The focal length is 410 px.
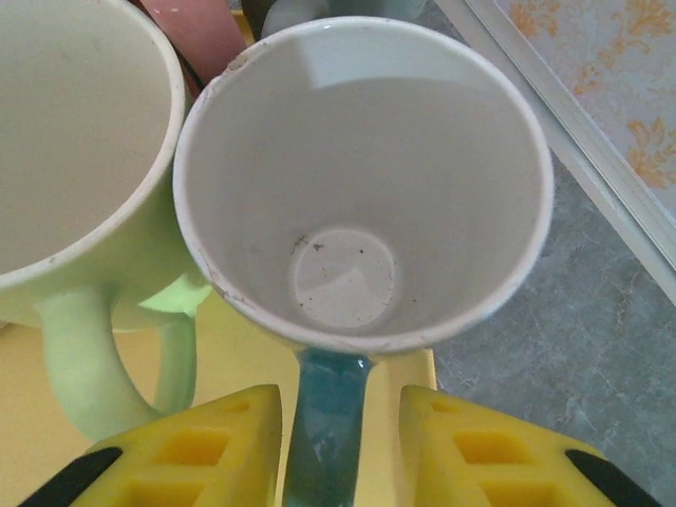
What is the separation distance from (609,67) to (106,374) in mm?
322

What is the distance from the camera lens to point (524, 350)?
18.5cm

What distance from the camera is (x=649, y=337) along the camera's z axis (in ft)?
0.62

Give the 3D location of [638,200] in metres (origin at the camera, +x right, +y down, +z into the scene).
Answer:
(0.189, -0.032, 0.260)

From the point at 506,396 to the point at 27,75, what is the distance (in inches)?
8.01

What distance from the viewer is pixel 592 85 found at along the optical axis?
28.1cm

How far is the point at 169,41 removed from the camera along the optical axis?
98 millimetres

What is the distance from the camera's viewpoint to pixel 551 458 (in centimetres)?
6.1

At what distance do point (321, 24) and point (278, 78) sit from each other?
0.02m

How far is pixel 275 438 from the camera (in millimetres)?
83

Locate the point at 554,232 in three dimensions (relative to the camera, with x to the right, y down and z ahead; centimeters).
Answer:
(10.6, -0.9, 20.6)

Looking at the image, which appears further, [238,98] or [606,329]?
[606,329]

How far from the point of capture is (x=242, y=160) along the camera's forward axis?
4.19 inches

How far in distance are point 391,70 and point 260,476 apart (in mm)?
93

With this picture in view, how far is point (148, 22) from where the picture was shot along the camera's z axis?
0.10m

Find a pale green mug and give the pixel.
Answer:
(74, 158)

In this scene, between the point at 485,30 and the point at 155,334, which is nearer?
the point at 155,334

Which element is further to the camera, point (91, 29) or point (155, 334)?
point (155, 334)
